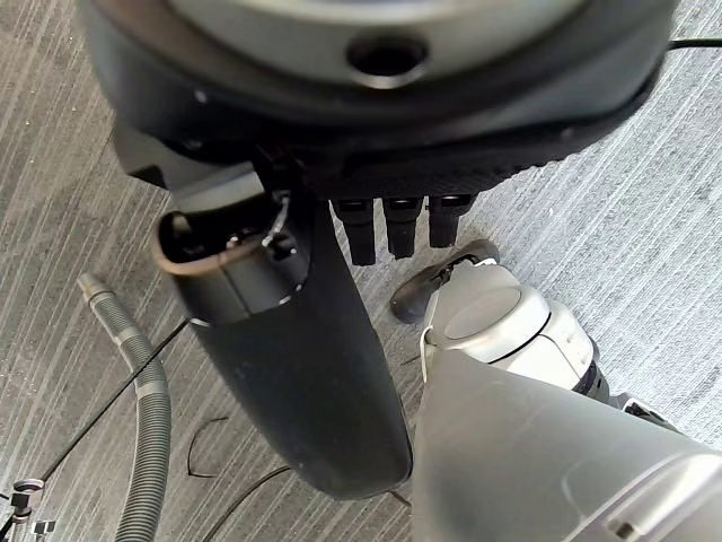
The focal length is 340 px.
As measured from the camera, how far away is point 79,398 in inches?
29.56

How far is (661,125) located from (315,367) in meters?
0.67

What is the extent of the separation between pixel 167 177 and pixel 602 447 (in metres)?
0.14

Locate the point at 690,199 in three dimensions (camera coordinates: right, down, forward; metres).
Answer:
(0.498, -0.124, 0.505)

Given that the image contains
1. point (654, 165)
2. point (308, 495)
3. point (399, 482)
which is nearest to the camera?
point (399, 482)

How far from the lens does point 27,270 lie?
71.8cm

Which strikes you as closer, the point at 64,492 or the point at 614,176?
the point at 614,176

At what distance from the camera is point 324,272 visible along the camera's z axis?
7.4 cm

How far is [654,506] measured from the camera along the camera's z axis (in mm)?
84

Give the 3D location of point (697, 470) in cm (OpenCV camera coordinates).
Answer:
(8.8, 4.9, 8.7)

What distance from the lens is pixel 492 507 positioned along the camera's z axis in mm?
113

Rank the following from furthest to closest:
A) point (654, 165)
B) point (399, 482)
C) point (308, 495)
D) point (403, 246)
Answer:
point (308, 495) → point (654, 165) → point (403, 246) → point (399, 482)

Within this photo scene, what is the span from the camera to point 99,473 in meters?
0.77

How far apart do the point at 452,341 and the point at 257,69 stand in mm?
230

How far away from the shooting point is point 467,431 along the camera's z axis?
14.6 centimetres

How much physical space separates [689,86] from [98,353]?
114.7 centimetres

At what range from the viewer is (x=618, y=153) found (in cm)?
51.0

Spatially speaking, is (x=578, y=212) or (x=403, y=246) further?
(x=578, y=212)

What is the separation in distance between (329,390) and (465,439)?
8.8cm

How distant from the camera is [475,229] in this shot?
55.7cm

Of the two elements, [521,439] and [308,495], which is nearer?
[521,439]

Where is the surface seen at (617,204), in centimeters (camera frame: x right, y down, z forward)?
(39.6, -11.8, 52.2)
